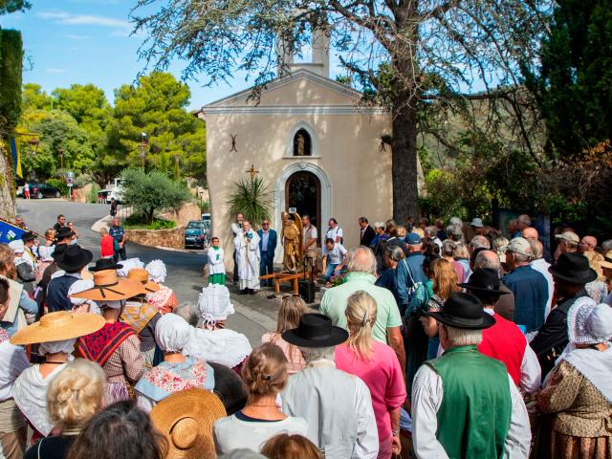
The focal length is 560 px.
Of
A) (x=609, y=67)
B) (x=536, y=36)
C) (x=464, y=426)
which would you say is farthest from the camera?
(x=536, y=36)

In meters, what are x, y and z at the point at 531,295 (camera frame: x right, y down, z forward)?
(2.32, 0.69, 5.73)

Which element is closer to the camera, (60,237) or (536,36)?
(60,237)

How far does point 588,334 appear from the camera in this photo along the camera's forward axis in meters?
3.59

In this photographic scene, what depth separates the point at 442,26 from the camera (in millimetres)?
12758

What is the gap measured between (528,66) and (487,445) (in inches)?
472

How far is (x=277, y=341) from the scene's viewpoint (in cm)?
417

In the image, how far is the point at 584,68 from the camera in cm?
1092

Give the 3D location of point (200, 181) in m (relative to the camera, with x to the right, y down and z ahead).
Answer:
(-9.78, -4.47, 51.44)

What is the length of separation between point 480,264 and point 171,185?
90.7 feet

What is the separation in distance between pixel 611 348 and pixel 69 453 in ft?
10.6

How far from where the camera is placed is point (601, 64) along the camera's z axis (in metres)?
10.5

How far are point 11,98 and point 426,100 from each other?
39.6 feet

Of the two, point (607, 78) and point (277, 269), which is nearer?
point (607, 78)

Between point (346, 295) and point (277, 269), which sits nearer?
point (346, 295)

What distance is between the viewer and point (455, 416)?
3049 mm

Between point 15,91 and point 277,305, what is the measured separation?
1082 centimetres

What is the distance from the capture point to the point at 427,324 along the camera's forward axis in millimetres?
4496

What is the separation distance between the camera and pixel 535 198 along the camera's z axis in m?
13.4

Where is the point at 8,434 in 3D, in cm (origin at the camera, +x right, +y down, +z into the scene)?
(-214, 147, 399)

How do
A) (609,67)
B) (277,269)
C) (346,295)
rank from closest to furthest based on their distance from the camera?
(346,295) → (609,67) → (277,269)

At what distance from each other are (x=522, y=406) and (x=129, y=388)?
272 centimetres

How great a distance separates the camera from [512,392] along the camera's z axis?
316cm
